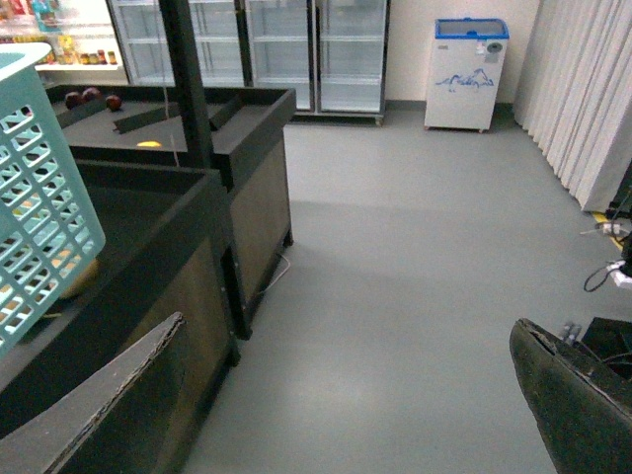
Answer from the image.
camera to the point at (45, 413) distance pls 7 cm
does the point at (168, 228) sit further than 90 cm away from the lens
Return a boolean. False
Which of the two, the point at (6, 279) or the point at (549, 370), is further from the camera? The point at (6, 279)
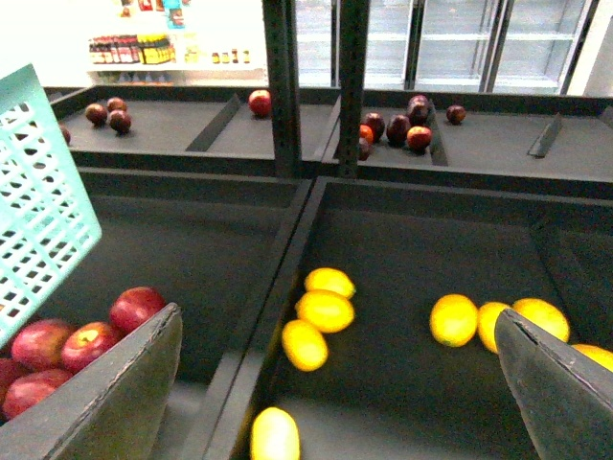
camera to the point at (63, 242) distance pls 42 cm
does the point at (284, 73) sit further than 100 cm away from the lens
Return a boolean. False
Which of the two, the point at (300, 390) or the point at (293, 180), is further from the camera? The point at (293, 180)
